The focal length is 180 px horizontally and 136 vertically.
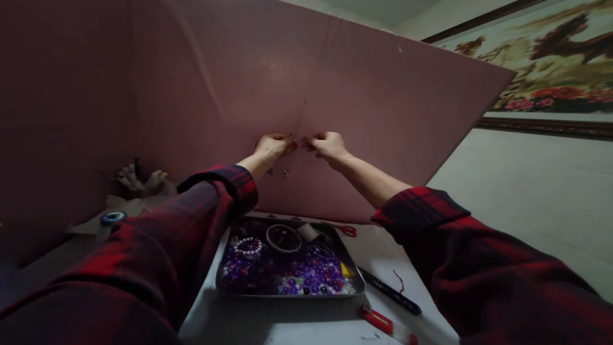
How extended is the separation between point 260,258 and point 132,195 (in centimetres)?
36.3

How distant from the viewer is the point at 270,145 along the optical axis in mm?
318

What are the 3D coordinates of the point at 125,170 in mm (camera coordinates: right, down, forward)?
(-408, -7, 363)

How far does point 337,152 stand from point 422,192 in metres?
0.143

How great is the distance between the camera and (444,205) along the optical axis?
0.225 meters

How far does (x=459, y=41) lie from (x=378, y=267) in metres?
2.141

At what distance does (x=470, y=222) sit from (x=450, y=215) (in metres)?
0.017

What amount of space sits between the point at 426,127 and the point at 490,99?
0.539 feet

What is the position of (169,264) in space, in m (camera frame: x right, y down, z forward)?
(-0.105, 0.093, 0.132)

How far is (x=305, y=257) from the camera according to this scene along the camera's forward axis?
0.399m

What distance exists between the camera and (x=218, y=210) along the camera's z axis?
0.183 meters

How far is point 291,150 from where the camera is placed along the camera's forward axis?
1.416 feet

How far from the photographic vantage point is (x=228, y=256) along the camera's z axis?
343 millimetres

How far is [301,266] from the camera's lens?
0.374 m

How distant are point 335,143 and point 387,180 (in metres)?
0.122

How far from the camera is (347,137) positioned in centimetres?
43.1

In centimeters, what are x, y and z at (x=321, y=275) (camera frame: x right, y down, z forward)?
(2.6, 26.4, 37.1)

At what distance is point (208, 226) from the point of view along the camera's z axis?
176 mm
